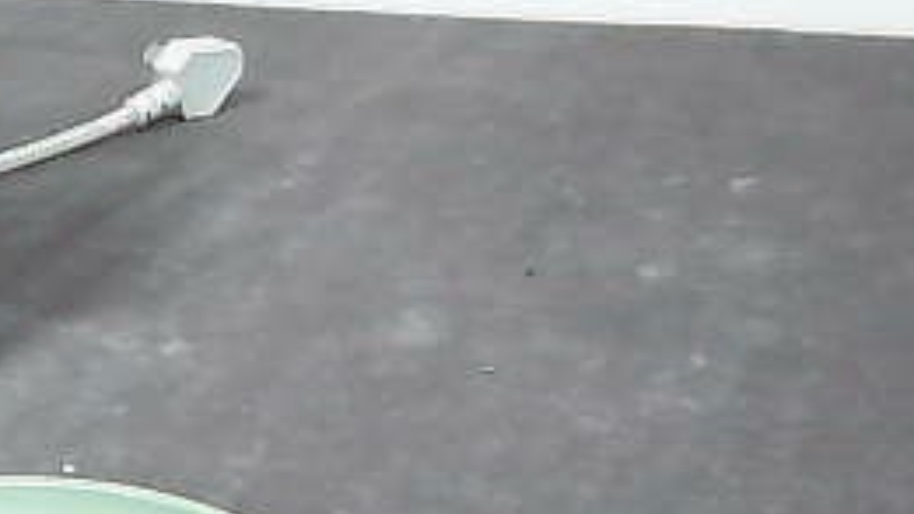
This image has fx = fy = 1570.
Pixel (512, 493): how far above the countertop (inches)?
approximately 0.0in
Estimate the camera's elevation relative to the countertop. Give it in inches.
approximately 8.6in
